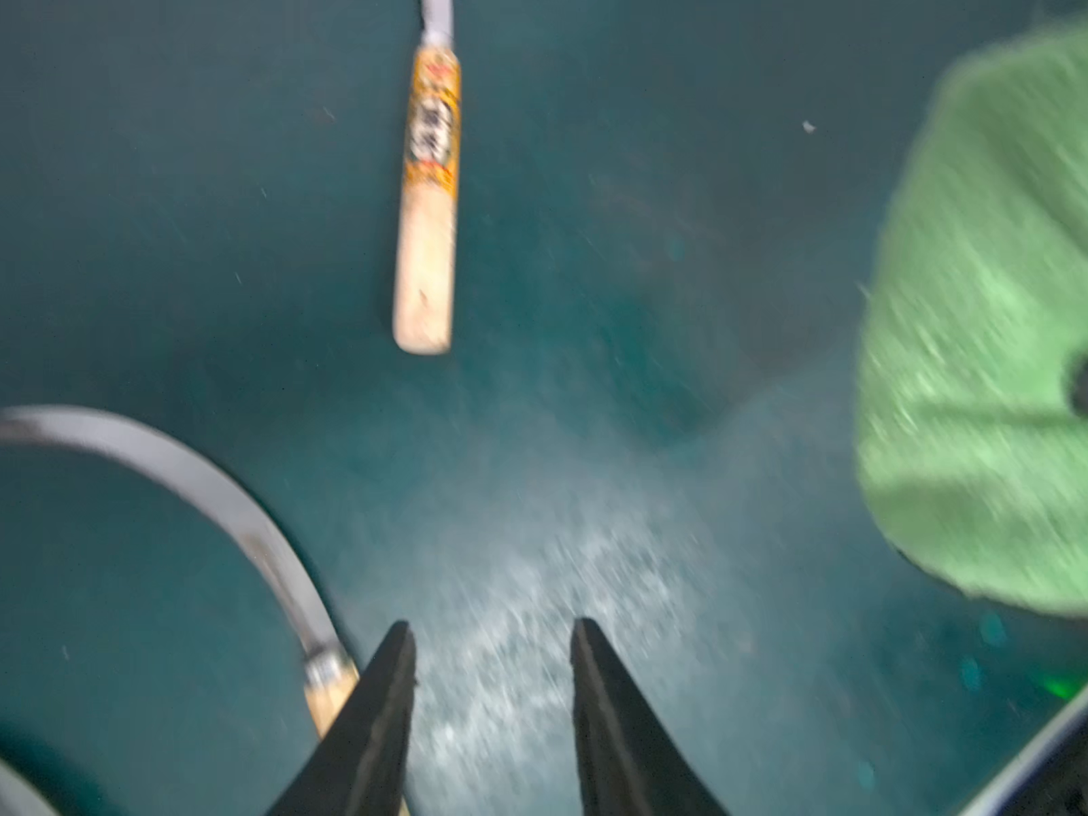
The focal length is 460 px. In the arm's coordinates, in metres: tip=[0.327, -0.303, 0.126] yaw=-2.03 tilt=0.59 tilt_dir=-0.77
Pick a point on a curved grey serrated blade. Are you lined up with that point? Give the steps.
Curved grey serrated blade: at (107, 434)
Where the gripper would land: (445, 541)
Gap right in the picture ≈ -0.134 m
Gap up in the picture ≈ 0.046 m
Picture right, in the arm's axes = (cos(yaw), sin(yaw)) = (cos(-2.03), sin(-2.03)) = (-0.443, -0.896)
Picture up, in the arm's axes = (-sin(yaw), cos(yaw)) = (0.896, -0.443)
Move = gap right · picture right + gap up · picture up = -0.134 · (-0.443, -0.896) + 0.046 · (0.896, -0.443) = (0.101, 0.100) m
New position = tip + move = (0.327, -0.303) + (0.101, 0.100) = (0.428, -0.203) m
Length of the move = √(0.101² + 0.100²) = 0.142 m
Lined up (within 0.02 m)? 0.142 ≥ 0.02, so no
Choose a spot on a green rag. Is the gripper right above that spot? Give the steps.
Green rag: at (1005, 488)
Where the gripper would land: (445, 541)
Gap right in the picture ≈ 0.141 m
Gap up in the picture ≈ 0.029 m
Picture right, in the arm's axes = (cos(yaw), sin(yaw)) = (cos(-2.03), sin(-2.03)) = (-0.443, -0.896)
Picture up, in the arm's axes = (-sin(yaw), cos(yaw)) = (0.896, -0.443)
Move = gap right · picture right + gap up · picture up = 0.141 · (-0.443, -0.896) + 0.029 · (0.896, -0.443) = (-0.036, -0.139) m
New position = tip + move = (0.327, -0.303) + (-0.036, -0.139) = (0.291, -0.442) m
Length of the move = √((-0.036)² + (-0.139)²) = 0.144 m
Lined up (within 0.02 m)? 0.144 ≥ 0.02, so no
